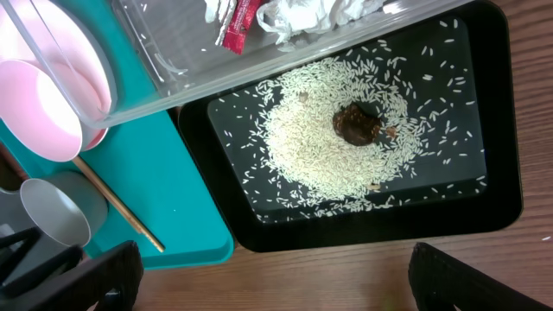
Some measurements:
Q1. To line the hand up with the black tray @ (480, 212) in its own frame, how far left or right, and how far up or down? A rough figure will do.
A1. 19 centimetres right; 8 centimetres down

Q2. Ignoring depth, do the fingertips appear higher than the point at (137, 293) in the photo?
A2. yes

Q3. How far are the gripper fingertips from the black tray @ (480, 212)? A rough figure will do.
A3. 25 centimetres

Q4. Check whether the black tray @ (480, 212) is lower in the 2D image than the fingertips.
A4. no

